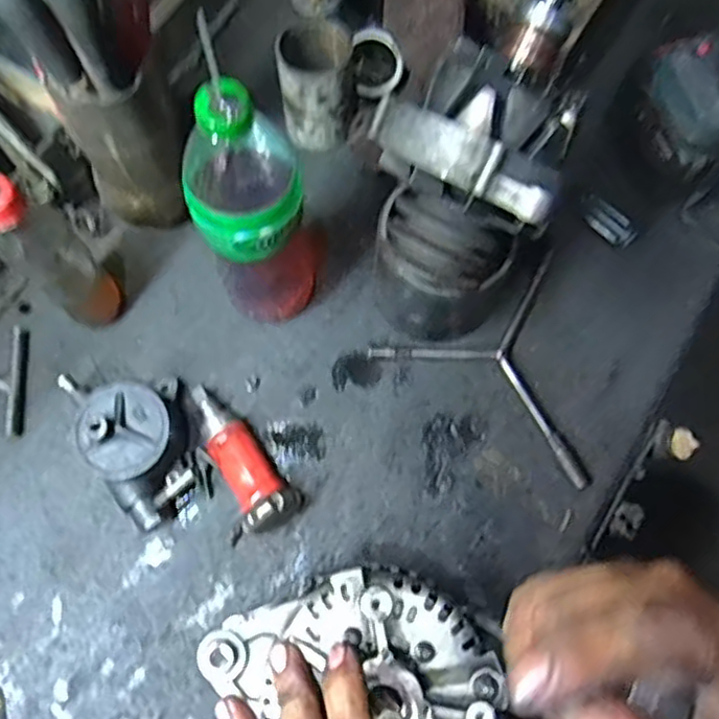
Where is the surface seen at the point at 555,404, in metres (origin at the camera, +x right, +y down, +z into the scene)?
(0.175, 0.041, 0.607)

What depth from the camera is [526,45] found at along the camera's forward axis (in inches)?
16.95

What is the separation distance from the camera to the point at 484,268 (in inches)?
19.12

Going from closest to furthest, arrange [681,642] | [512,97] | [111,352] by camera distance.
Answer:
[681,642] → [512,97] → [111,352]

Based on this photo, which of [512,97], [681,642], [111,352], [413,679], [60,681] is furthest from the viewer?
[111,352]

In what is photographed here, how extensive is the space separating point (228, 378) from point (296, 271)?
11.5cm

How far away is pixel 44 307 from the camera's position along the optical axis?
62.8 cm

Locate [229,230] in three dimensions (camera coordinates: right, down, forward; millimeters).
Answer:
(-85, -85, 447)

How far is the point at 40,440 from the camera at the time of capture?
1.945 ft

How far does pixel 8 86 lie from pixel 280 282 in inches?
15.74

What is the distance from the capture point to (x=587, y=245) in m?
0.637

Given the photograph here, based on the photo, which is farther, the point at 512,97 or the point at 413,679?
the point at 512,97

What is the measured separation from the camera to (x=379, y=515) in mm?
580

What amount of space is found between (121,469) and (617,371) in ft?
1.430

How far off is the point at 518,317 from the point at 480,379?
70mm

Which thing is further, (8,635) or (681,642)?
(8,635)

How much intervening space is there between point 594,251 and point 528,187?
0.270 m

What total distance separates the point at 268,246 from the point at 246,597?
0.288 metres

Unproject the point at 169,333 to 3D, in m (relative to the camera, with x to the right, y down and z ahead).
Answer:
(-0.173, -0.023, 0.620)

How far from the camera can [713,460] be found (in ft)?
4.855

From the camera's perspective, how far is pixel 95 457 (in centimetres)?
53.3

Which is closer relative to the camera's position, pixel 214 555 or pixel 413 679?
pixel 413 679

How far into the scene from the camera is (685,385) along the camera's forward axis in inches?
61.66
